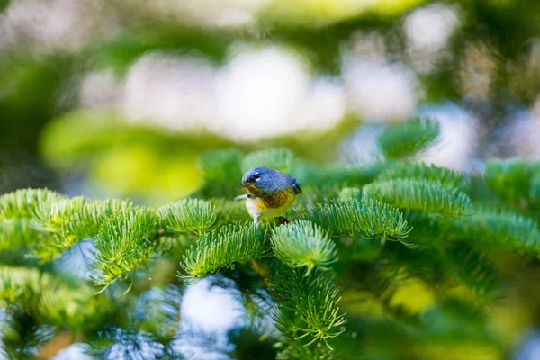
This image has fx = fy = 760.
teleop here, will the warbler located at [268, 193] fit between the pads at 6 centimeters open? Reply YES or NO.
YES
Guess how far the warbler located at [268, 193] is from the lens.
67.4 centimeters
